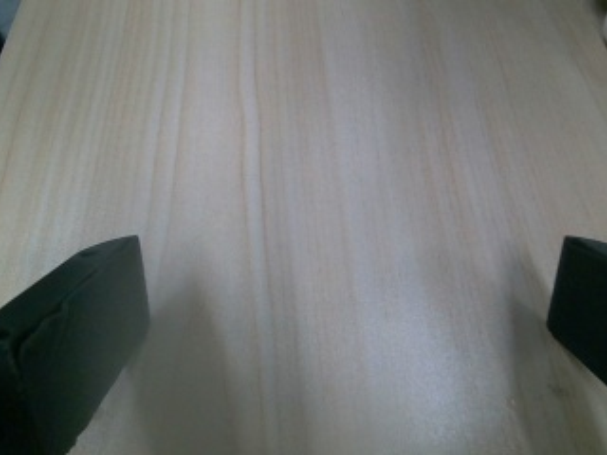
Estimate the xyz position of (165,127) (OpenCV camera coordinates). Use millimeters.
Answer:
(-41, -30, 124)

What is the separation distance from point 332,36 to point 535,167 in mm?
78

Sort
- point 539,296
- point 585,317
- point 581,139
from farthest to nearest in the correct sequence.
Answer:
1. point 581,139
2. point 539,296
3. point 585,317

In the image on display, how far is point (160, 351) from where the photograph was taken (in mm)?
94

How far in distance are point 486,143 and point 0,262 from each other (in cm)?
13.5

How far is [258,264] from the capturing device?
10.3cm

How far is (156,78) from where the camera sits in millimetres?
133

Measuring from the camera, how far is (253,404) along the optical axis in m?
0.09

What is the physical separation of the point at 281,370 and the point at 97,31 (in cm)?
13.1

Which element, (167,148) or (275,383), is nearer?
(275,383)

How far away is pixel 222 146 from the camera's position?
0.393 feet

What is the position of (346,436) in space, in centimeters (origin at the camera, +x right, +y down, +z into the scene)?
(0.9, 4.3, 8.5)

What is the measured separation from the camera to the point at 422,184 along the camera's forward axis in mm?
113

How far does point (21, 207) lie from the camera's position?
0.11m

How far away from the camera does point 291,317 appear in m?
0.10

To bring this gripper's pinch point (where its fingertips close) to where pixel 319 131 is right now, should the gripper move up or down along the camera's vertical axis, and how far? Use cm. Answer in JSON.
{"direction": "up", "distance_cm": 3.5}

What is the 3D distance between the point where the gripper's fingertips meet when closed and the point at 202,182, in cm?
4.3

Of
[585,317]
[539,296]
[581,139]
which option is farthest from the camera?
[581,139]

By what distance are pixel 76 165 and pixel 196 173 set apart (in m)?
0.04

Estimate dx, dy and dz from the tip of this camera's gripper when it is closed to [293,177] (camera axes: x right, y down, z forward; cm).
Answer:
(-1.4, -2.0, 0.2)

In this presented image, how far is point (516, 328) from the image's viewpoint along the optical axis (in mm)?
94

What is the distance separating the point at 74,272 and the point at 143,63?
93 mm

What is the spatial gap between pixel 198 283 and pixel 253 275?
0.044ft

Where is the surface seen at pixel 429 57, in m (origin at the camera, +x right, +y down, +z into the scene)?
(0.042, -0.056, 0.135)

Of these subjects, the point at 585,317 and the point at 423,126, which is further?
the point at 423,126

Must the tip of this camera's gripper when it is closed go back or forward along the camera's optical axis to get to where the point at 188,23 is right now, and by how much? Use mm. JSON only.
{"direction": "forward", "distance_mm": 33}
